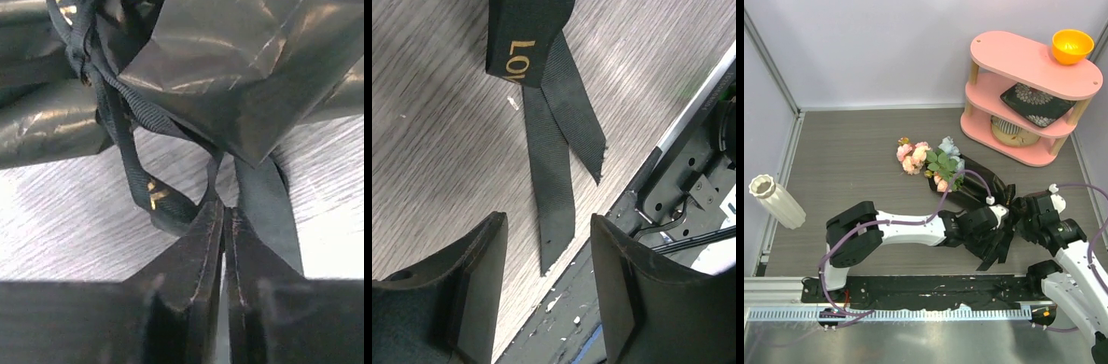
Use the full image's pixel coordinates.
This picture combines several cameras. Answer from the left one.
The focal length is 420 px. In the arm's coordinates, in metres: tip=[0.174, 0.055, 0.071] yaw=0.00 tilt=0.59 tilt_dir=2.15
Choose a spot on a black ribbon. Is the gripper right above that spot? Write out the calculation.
Black ribbon: at (131, 162)
Going straight down, the gripper lands at: (267, 160)
Error right in the image ≈ -0.027 m
Error up in the image ≈ 0.022 m
Image right, in the arm's axes = (cos(yaw), sin(yaw)) = (cos(0.00), sin(0.00)) = (1.000, 0.000)
Image up, in the arm's axes = (-sin(yaw), cos(yaw)) = (0.000, 1.000)
Move = error right × image right + error up × image up = -0.027 × (1.000, 0.000) + 0.022 × (0.000, 1.000) = (-0.027, 0.022) m
New position = tip + move = (0.174, 0.055) + (-0.027, 0.022) = (0.147, 0.077) m
Length of the move = √((-0.027)² + 0.022²) = 0.035 m
Lined up (within 0.02 m)? 0.035 ≥ 0.02, so no
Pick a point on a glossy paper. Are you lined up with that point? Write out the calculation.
Glossy paper: at (315, 5)
Going straight down, the gripper lands at: (267, 160)
Error right in the image ≈ 0.030 m
Error up in the image ≈ 0.071 m
Image right, in the arm's axes = (cos(yaw), sin(yaw)) = (cos(0.00), sin(0.00)) = (1.000, 0.000)
Image up, in the arm's axes = (-sin(yaw), cos(yaw)) = (0.000, 1.000)
Move = error right × image right + error up × image up = 0.030 × (1.000, 0.000) + 0.071 × (0.000, 1.000) = (0.030, 0.071) m
New position = tip + move = (0.174, 0.055) + (0.030, 0.071) = (0.204, 0.126) m
Length of the move = √(0.030² + 0.071²) = 0.077 m
Lined up (within 0.02 m)? 0.077 ≥ 0.02, so no
